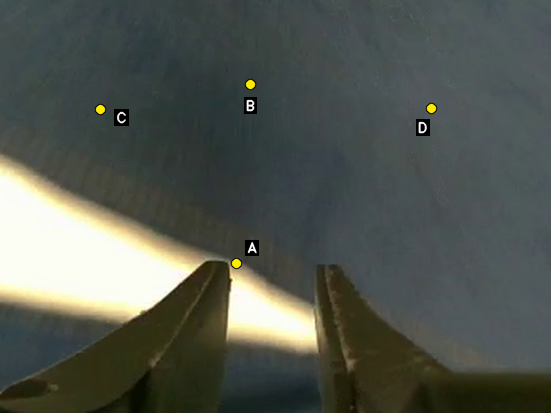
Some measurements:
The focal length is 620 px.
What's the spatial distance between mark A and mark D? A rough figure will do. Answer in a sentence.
The distance of mark A from mark D is about 9 cm.

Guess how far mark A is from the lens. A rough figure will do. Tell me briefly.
Mark A appears at a camera distance of 24 cm.

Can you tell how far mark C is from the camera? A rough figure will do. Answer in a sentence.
Along the camera's viewing axis, mark C is 20 cm out.

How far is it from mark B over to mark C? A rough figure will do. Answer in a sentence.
In the real scene, mark B and mark C are separated by 5 cm, point to point.

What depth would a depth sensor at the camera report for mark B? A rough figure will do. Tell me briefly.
Mark B is at a depth of 20 cm.

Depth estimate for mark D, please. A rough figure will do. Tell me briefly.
The camera is separated from mark D by 20 cm.

